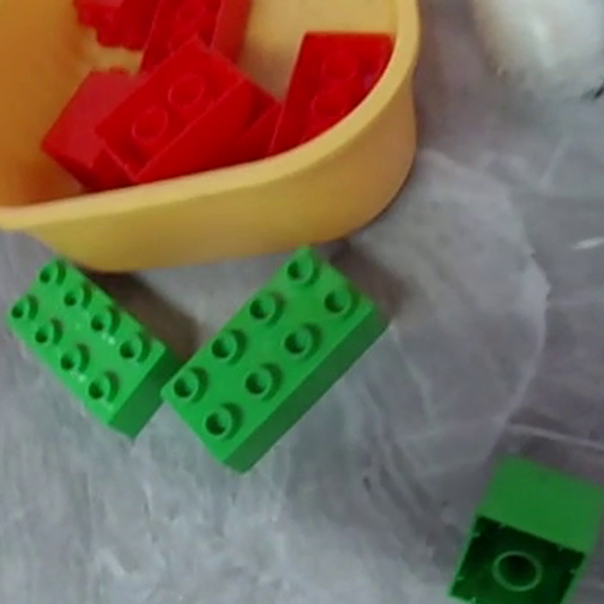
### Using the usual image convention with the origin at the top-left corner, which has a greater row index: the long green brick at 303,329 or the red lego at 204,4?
the long green brick

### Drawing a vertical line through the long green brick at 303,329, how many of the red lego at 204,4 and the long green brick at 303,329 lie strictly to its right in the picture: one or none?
none

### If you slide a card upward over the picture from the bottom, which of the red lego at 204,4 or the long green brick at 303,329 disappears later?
the red lego

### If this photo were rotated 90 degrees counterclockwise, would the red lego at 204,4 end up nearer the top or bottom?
bottom

